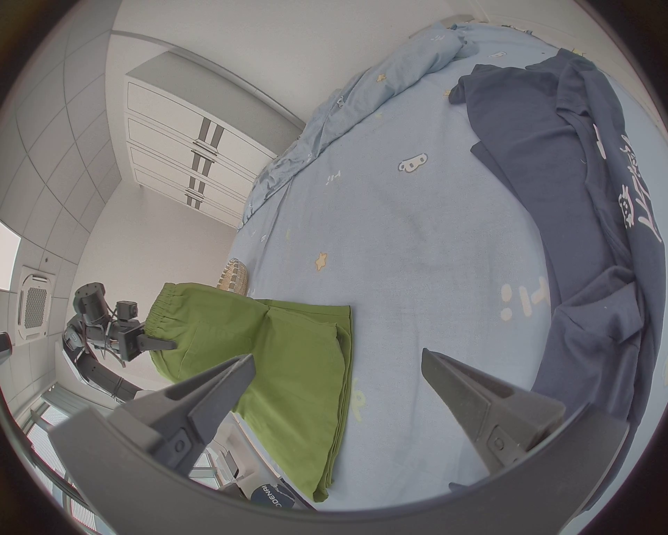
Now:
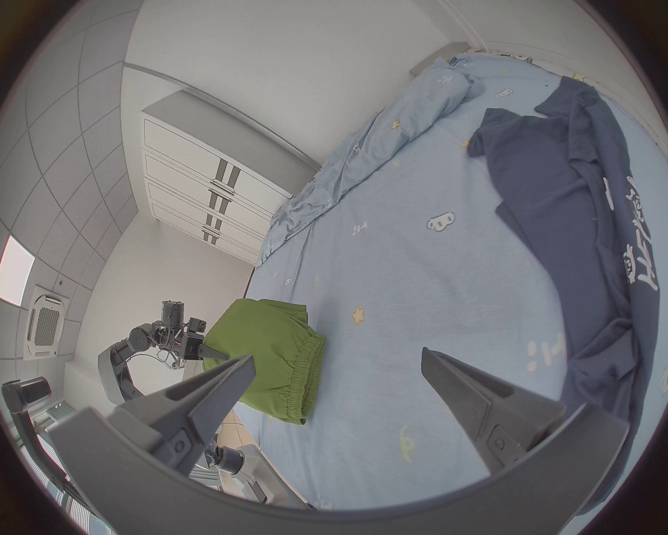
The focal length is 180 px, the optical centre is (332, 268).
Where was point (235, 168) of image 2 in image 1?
[218, 127]
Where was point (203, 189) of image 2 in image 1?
[185, 150]
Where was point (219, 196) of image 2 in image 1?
[202, 157]
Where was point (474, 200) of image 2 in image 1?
[449, 141]
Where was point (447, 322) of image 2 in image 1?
[409, 261]
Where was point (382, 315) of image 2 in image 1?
[343, 259]
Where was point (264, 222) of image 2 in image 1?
[248, 184]
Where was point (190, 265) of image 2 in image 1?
[174, 231]
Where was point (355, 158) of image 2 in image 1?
[338, 111]
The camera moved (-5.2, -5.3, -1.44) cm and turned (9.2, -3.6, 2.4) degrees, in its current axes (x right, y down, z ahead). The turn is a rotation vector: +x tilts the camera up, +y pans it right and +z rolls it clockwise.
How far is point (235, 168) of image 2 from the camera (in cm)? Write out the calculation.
Same point in image 1: (218, 127)
Lens distortion: too large to triangulate
Estimated depth ≈ 119.7 cm
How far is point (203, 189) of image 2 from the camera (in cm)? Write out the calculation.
Same point in image 1: (185, 150)
Lens distortion: too large to triangulate
Estimated depth ≈ 138.8 cm
